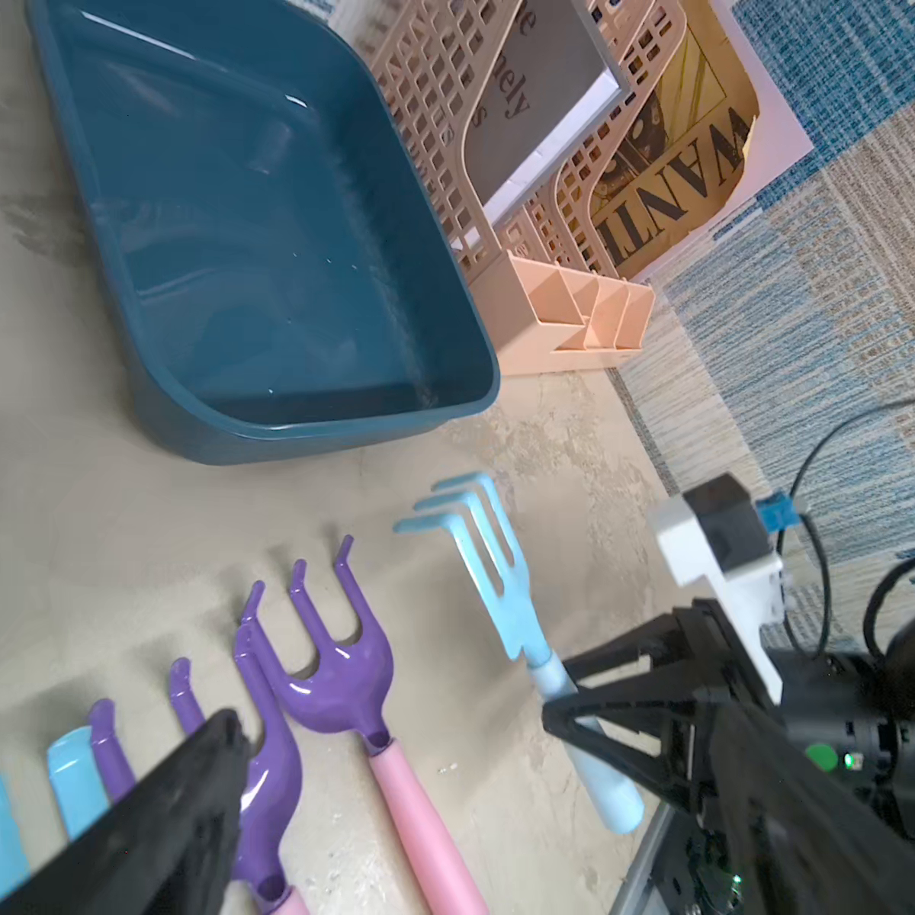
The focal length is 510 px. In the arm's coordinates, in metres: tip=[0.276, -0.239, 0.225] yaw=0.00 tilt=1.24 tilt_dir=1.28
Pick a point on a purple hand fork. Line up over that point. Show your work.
Purple hand fork: at (337, 700)
Spot straight below the gripper: (181, 815)
Gap right in the image ≈ 0.059 m
Gap up in the image ≈ 0.051 m
Image right, in the arm's axes = (cos(yaw), sin(yaw)) = (cos(0.00), sin(0.00)) = (1.000, 0.000)
Image up, in the arm's axes = (-sin(yaw), cos(yaw)) = (0.000, 1.000)
Move = gap right · image right + gap up · image up = 0.059 · (1.000, 0.000) + 0.051 · (0.000, 1.000) = (0.059, 0.051) m
Goal = tip + move = (0.276, -0.239) + (0.059, 0.051) = (0.335, -0.188) m
Distance to move = √(0.059² + 0.051²) = 0.078 m
Lined up before moving (within 0.02 m)? 0.078 ≥ 0.02, so no
